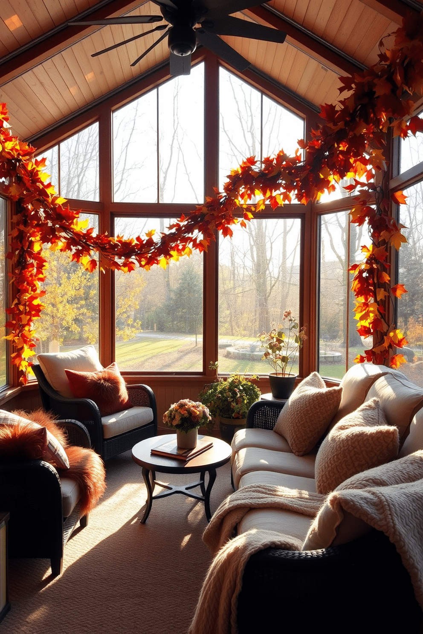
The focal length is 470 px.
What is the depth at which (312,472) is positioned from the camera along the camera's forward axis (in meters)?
2.78

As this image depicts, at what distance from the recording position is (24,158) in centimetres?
298

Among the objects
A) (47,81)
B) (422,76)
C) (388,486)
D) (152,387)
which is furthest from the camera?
(152,387)

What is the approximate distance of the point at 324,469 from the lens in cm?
226

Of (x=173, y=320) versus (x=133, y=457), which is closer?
(x=133, y=457)

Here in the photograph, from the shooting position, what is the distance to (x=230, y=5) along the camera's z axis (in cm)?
232

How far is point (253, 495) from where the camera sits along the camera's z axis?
222 cm

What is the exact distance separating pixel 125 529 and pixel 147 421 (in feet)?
4.35

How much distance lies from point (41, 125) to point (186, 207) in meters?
1.66

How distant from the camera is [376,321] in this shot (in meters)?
3.59

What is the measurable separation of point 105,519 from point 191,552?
0.74 m

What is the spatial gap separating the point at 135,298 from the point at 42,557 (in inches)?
122

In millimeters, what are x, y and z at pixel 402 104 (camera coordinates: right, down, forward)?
(890, -992, 2203)

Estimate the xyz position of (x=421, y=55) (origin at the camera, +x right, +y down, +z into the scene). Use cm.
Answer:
(89, -111, 200)

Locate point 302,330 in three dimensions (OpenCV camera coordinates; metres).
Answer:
(0.94, 0.14, 4.88)

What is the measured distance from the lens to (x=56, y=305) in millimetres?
4875

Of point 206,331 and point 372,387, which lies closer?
point 372,387

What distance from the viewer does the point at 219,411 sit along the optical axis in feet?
14.8

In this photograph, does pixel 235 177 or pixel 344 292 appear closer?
pixel 235 177

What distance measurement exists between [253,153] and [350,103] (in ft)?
9.35

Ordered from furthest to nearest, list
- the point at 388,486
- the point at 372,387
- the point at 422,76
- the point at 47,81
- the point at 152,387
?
the point at 152,387 → the point at 47,81 → the point at 372,387 → the point at 422,76 → the point at 388,486

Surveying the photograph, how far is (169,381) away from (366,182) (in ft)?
9.44

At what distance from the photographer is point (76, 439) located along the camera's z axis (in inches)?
131
